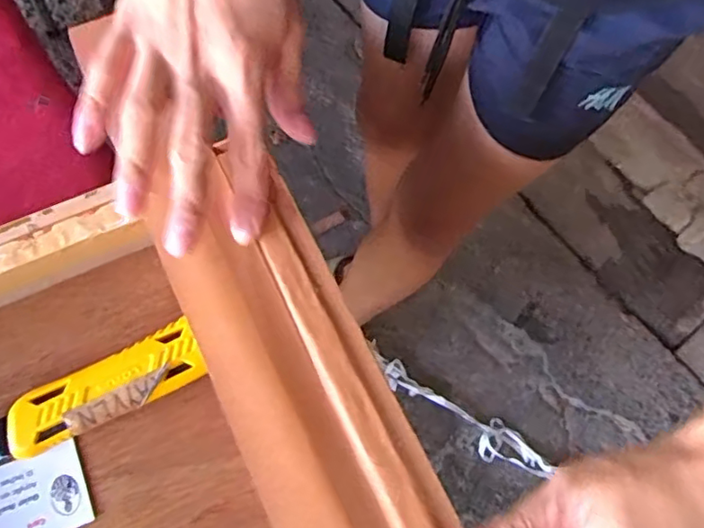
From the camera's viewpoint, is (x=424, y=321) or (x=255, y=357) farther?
(x=424, y=321)

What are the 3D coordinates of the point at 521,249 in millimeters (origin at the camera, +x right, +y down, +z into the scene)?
(334, -28, 1198)

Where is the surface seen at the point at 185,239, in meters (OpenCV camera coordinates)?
(-0.081, -0.012, 0.282)

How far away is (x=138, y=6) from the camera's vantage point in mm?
281

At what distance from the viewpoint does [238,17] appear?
0.274m

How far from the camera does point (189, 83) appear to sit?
10.87 inches

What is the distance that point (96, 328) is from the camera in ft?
1.068

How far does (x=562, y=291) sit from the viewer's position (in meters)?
1.195

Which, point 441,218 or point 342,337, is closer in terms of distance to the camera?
point 342,337

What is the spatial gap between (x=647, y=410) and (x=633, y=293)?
231mm

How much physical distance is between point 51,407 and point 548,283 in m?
1.051

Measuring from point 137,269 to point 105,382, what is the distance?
0.235 ft

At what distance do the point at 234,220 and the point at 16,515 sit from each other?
18.6cm

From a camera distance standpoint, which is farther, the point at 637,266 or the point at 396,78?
the point at 637,266

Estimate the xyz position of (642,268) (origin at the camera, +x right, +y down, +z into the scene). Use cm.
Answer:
(58.7, 1.0, 124.7)

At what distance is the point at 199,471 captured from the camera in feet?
0.998

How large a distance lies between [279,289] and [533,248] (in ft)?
3.226

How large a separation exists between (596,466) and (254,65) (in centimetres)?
24.0

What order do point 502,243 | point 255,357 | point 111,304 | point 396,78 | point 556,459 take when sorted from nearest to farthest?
point 255,357 → point 111,304 → point 396,78 → point 556,459 → point 502,243

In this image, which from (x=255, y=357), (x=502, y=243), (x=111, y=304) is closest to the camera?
(x=255, y=357)

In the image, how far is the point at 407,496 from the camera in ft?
0.907

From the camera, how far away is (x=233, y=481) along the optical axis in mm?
304

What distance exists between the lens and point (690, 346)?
1192mm
